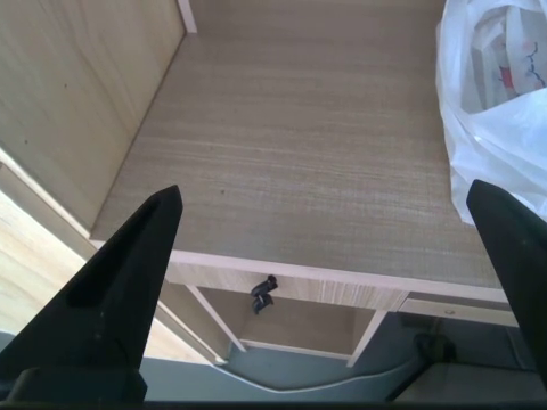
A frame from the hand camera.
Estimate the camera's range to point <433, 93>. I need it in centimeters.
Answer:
41.7 centimeters
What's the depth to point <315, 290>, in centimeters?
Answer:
40.4 centimeters
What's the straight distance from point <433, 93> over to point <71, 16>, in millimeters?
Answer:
364 millimeters
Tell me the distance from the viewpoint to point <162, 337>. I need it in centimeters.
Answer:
63.5 centimeters
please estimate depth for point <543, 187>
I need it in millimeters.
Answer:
267 millimeters
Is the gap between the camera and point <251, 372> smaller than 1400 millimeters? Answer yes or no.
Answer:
Yes
